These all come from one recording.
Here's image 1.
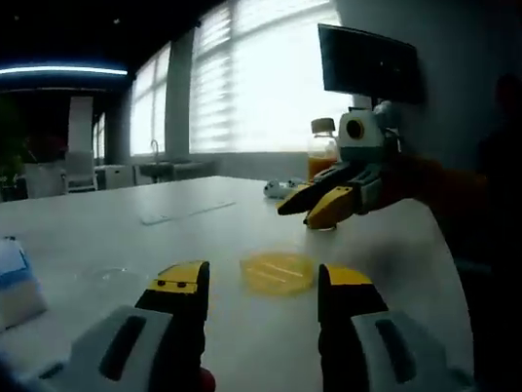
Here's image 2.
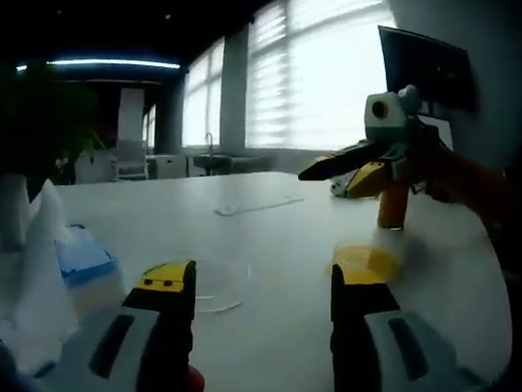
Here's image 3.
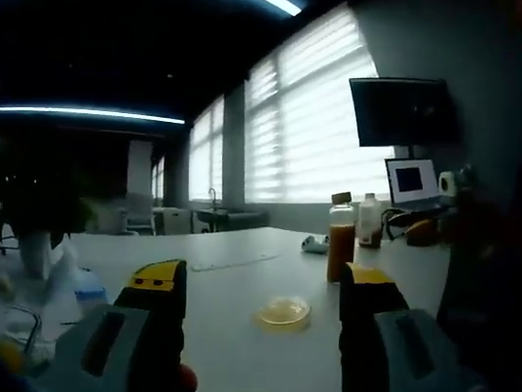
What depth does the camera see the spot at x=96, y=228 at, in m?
2.01 m
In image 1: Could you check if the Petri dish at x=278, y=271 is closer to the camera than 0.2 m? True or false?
False
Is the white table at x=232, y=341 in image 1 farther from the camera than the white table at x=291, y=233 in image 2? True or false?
False
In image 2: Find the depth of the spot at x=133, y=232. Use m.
0.37 m
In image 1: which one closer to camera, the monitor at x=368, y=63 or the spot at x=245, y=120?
The monitor at x=368, y=63
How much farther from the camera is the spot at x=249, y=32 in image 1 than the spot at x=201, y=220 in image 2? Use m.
1.03 m
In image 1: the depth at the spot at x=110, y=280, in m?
0.22 m
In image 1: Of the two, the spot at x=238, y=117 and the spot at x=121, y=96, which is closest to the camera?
The spot at x=238, y=117
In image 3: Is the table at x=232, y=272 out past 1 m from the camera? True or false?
False
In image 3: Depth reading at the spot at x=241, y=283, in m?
0.51 m
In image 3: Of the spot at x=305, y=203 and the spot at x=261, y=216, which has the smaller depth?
The spot at x=305, y=203
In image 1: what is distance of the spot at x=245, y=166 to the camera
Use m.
1.81 m
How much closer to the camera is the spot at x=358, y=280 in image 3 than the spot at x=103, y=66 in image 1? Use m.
2.36 m
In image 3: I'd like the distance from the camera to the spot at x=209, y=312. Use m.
0.36 m
